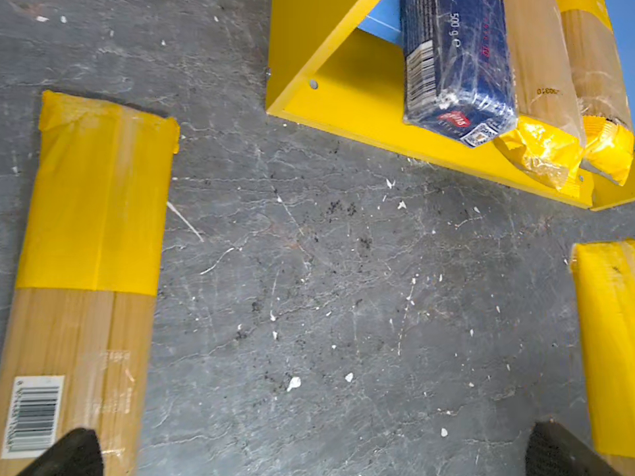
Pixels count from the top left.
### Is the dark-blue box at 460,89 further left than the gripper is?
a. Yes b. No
b

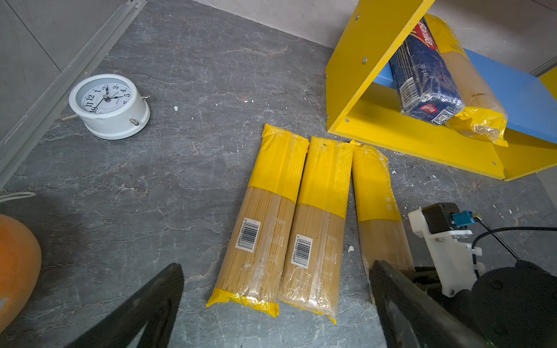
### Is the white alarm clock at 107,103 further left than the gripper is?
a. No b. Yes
b

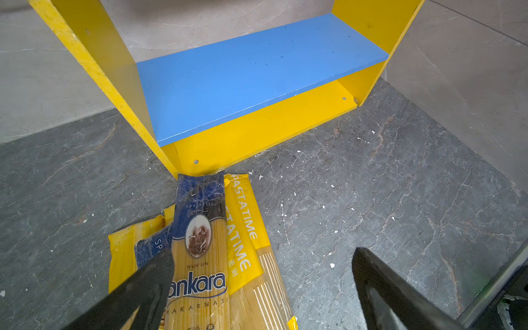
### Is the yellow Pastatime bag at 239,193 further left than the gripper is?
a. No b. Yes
b

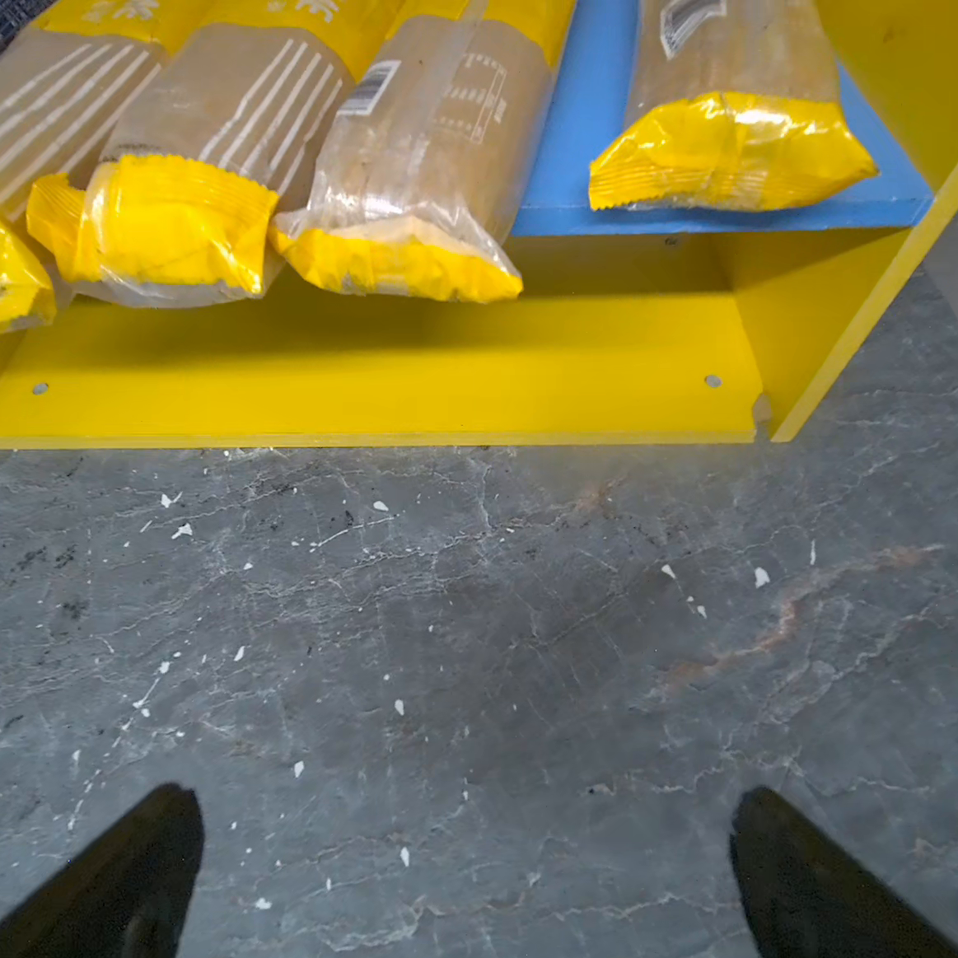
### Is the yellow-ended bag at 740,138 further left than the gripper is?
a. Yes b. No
b

